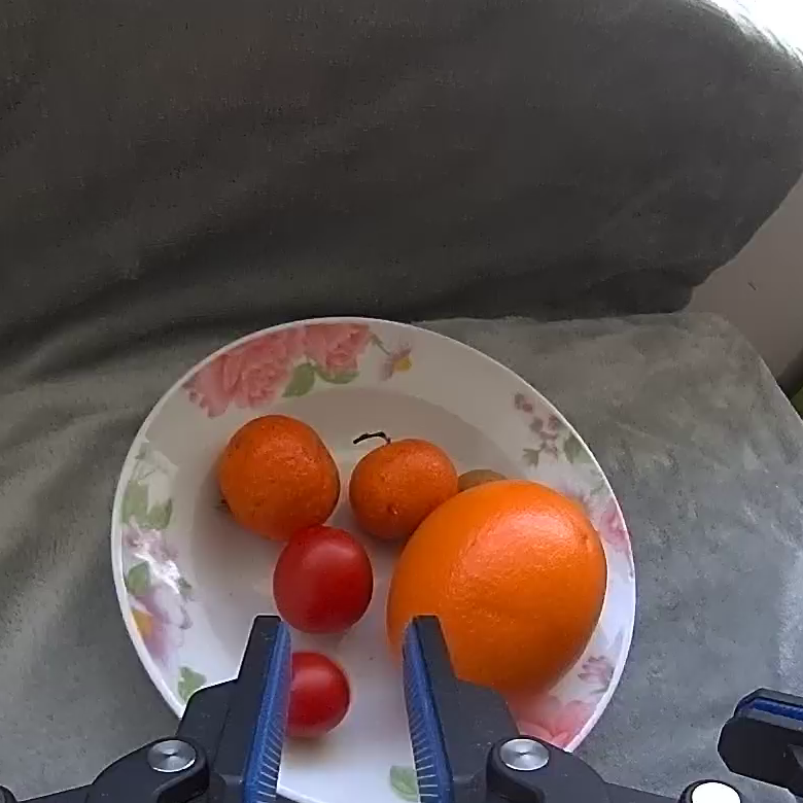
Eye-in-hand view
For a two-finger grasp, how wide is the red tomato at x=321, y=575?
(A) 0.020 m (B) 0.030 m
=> (B)
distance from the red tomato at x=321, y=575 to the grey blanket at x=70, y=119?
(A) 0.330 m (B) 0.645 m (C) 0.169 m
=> (C)
